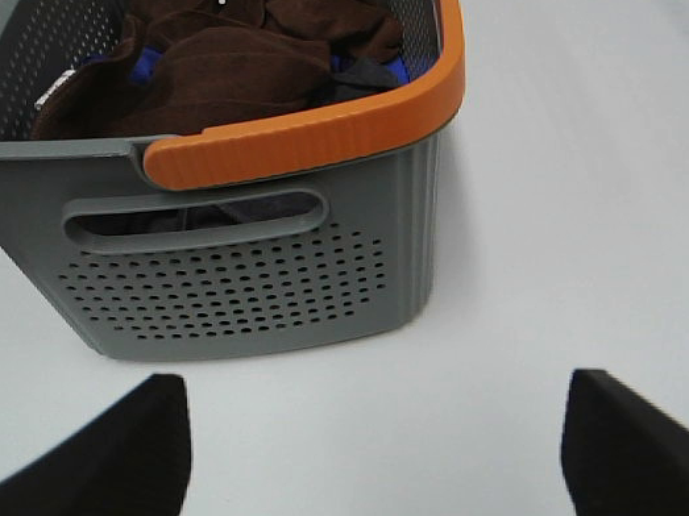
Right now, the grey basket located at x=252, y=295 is 24.5 cm from the gripper tips.
